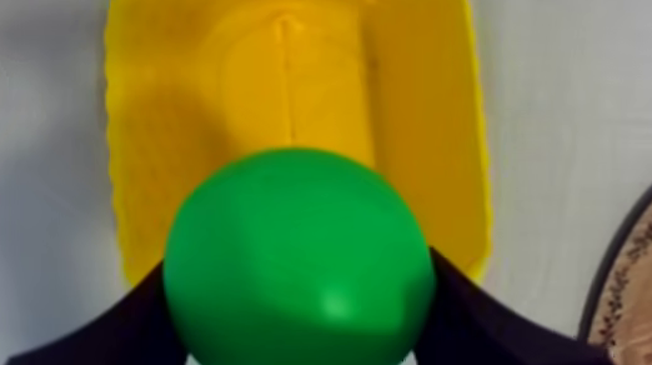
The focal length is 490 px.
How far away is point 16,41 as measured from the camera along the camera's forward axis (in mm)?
325

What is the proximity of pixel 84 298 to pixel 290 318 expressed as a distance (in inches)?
12.31

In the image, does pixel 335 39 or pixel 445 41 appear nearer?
pixel 445 41

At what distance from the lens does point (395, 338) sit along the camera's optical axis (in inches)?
4.06

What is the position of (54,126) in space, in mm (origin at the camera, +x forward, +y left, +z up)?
(331, 210, 43)

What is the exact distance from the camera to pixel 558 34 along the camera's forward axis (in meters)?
0.356

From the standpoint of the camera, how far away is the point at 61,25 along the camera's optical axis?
0.326m

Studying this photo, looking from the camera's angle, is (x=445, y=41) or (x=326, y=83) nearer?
(x=445, y=41)

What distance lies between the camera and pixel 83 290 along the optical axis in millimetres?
340

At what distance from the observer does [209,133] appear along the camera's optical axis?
1.082ft

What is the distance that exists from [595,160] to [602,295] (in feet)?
0.373

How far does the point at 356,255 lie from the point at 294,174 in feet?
0.075

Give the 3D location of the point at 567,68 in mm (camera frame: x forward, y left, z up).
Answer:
(357, -202, 93)

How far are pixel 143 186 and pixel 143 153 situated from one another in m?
0.020

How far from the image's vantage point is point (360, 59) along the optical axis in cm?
33.9

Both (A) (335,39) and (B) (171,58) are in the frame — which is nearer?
(B) (171,58)

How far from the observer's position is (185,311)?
10.2 centimetres

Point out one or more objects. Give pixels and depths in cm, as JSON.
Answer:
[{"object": "pear", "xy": [299, 265], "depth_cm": 9.7}]
